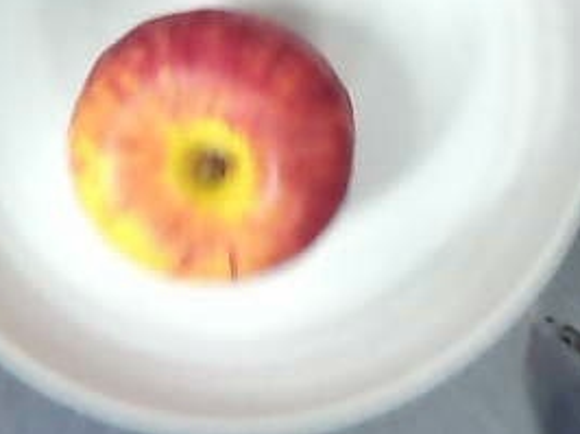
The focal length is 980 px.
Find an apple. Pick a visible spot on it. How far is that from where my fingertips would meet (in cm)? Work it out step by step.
Where the fingertips would meet: at (206, 335), depth ~ 13.4 cm
Apple: at (212, 127), depth ~ 22.2 cm
Ahead = object depth - fingertip depth = 22.2 - 13.4 = 8.8 cm
Right of the fingertips ~ 0.1 cm
Down from the fingertips ~ -3.0 cm
Total distance = sqrt(ahead**2 + right**2 + down**2) = sqrt(8.8**2 + 0.1**2 + (-3.0)**2) = 9.3 cm
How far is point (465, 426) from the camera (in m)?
0.284
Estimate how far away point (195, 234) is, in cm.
22.7
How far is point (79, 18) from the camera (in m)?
0.290
